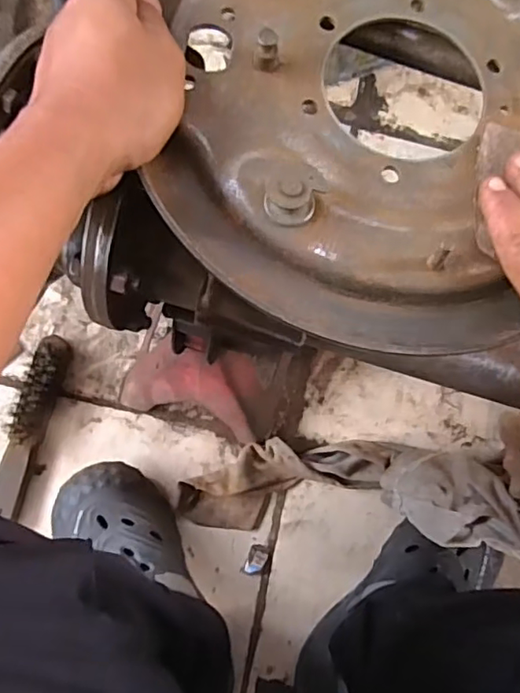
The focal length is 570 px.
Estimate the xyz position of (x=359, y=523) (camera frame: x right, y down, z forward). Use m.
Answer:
(0.113, 0.201, 0.626)

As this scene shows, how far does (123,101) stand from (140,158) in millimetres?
29

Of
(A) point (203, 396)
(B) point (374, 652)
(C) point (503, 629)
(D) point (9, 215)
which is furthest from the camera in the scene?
(A) point (203, 396)

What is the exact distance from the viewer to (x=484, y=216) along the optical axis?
0.968 feet

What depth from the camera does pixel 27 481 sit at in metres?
0.619

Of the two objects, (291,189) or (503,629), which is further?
(503,629)

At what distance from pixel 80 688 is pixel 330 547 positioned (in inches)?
16.18

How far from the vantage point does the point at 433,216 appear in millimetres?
302

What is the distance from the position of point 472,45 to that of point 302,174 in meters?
0.145

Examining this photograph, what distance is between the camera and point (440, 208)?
11.95 inches

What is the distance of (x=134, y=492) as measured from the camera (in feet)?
1.928

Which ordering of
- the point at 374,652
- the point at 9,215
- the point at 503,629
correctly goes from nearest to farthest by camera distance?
the point at 9,215 < the point at 503,629 < the point at 374,652

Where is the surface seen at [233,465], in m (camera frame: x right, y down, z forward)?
(-0.028, 0.132, 0.627)

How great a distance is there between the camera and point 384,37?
1.173 feet

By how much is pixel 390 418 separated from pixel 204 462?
22.1 centimetres

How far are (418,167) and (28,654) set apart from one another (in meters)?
0.300

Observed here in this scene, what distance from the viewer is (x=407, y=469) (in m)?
0.609

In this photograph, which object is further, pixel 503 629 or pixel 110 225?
pixel 503 629

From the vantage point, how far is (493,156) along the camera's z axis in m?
0.311

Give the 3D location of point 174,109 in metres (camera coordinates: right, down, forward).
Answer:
(-0.042, -0.117, 0.300)

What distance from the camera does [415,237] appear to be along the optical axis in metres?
0.298

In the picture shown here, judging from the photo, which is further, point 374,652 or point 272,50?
point 374,652

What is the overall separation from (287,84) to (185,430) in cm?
41.3
